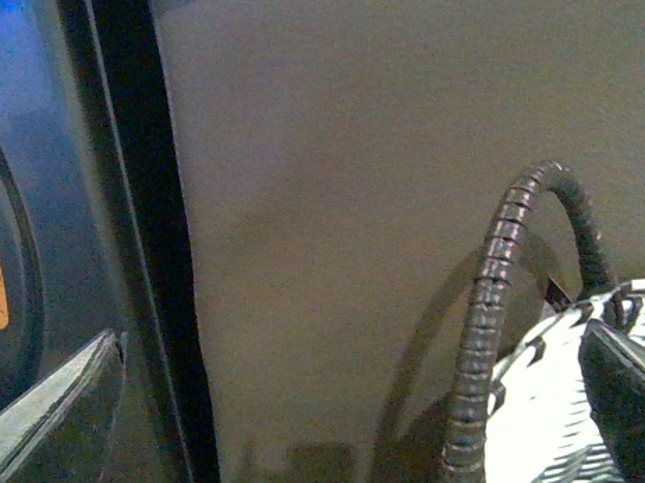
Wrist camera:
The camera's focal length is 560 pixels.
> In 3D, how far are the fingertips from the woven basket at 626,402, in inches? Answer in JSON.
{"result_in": 1.9}
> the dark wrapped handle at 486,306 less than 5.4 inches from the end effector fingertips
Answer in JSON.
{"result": true}
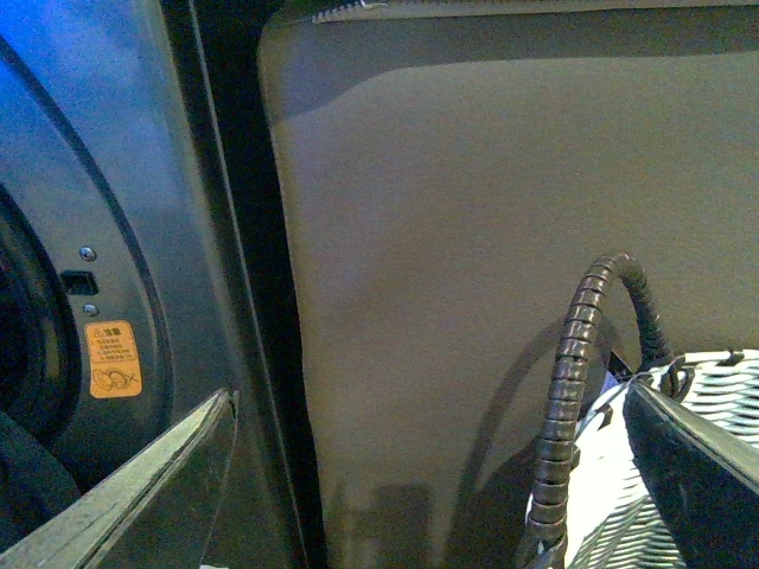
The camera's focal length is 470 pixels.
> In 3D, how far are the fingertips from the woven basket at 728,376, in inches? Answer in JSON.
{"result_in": 9.7}
